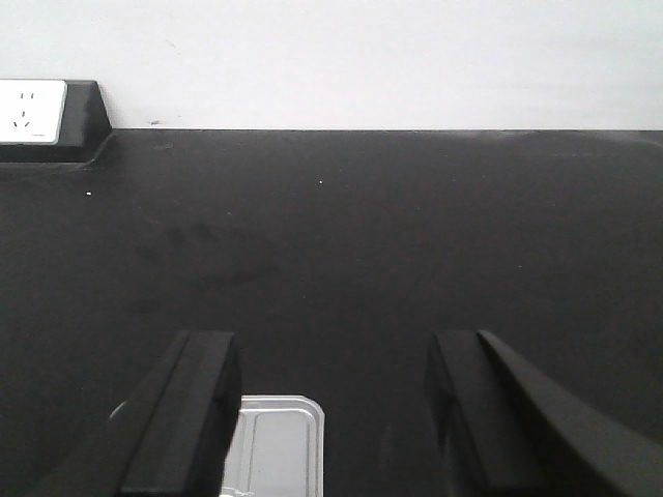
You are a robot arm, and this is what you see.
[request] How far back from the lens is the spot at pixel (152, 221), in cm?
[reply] 54.4
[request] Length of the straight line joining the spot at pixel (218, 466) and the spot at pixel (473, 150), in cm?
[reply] 63.0
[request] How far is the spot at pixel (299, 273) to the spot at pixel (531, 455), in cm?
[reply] 41.0
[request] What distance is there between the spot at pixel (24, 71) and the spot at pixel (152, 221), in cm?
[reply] 29.4
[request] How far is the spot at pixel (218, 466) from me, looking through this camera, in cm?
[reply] 9.2
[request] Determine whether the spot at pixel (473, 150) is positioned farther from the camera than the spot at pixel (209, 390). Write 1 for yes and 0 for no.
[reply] 1
